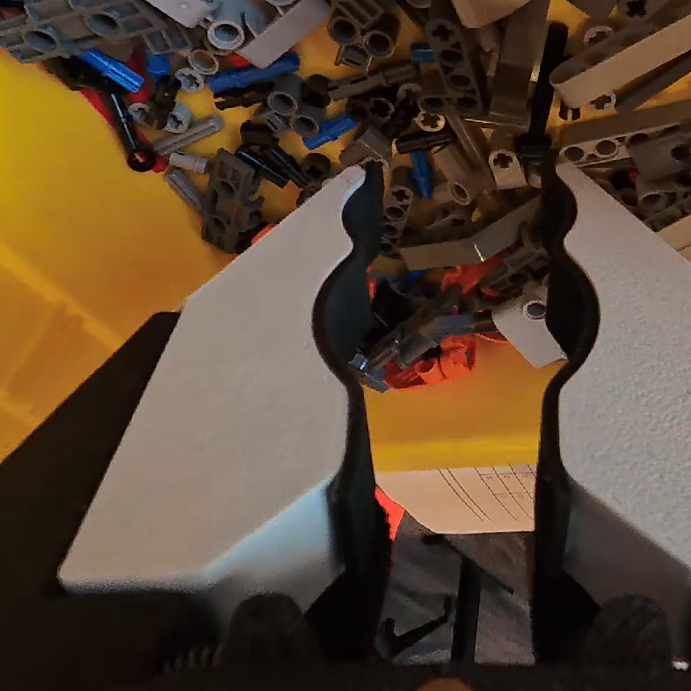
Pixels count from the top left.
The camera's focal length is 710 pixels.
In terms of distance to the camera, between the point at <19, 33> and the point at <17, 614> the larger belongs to the point at <19, 33>.
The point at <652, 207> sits 164 millimetres from the camera.
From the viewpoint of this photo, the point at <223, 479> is 78 millimetres away.
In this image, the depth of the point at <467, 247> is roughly 181 millimetres.
